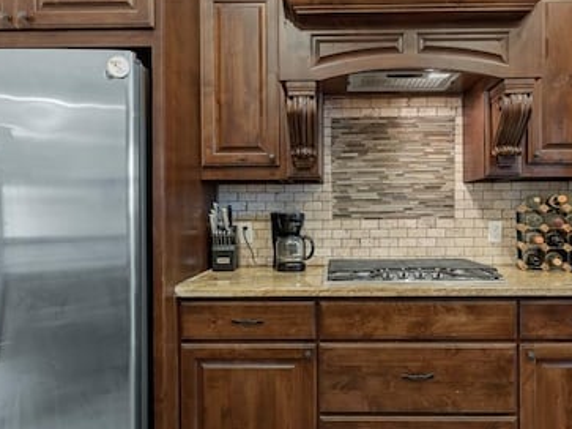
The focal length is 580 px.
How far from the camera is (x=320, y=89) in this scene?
294cm

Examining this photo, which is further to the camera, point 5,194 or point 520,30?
point 520,30

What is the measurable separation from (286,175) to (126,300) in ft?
3.53

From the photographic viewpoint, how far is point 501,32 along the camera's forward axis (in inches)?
104

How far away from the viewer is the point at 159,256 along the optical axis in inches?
88.0

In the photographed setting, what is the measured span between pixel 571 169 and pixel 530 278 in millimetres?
585

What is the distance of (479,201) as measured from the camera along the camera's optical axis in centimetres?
314

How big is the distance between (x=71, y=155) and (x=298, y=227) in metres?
1.24

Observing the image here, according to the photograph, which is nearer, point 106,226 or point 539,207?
point 106,226

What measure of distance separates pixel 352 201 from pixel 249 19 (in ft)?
3.55

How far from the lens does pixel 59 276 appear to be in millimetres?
2104

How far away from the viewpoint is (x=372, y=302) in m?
2.39

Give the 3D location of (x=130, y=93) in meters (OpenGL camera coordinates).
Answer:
(-0.56, 0.43, -2.11)

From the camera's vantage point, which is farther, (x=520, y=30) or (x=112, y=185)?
(x=520, y=30)

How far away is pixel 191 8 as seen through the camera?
8.88ft

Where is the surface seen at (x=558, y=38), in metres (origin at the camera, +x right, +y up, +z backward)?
(1.29, 0.83, -2.70)

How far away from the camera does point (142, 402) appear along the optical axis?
2.20 metres

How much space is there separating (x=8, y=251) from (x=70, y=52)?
736 mm

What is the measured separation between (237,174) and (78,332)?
1.10 meters

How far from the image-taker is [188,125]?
8.66ft

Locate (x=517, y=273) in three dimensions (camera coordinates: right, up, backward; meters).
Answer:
(1.13, -0.29, -2.80)
